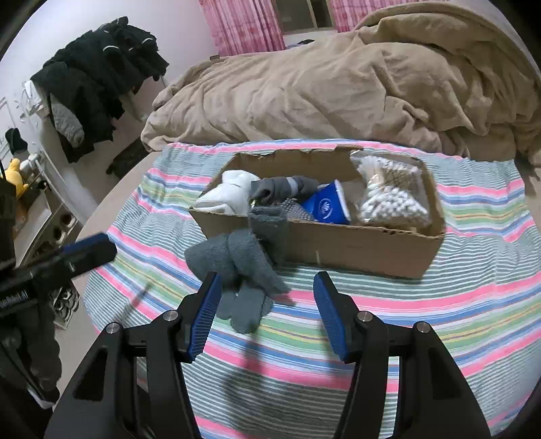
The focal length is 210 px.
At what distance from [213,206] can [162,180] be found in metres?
0.27

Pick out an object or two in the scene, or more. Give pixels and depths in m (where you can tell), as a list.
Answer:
- grey sock (280, 188): 0.218 m
- blue cup (326, 206): 0.197 m
- fuzzy grey glove (243, 270): 0.180 m
- yellow toy (13, 172)
- white cloth (230, 196): 0.225 m
- striped cloth (439, 304)

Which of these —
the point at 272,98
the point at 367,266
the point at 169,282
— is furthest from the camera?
the point at 272,98

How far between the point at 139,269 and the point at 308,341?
28.7 cm

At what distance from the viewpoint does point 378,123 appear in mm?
285

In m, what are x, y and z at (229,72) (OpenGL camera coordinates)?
(-0.123, 0.476, -0.532)

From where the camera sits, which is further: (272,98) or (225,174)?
(272,98)

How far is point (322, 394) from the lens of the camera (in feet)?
0.41

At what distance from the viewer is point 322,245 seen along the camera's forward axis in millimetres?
177

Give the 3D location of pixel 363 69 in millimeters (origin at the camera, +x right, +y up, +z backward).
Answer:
(167, 266, -263)

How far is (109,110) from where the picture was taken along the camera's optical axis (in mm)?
1027

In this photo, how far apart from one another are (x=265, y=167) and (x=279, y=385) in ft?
0.87

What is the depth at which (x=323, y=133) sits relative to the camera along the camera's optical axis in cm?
35.7

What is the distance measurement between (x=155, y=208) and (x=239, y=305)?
31.5cm

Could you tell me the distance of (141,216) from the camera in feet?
1.21

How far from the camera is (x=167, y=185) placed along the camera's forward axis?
0.41 metres

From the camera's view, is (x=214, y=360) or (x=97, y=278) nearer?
(x=214, y=360)

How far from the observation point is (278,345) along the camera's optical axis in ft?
0.53
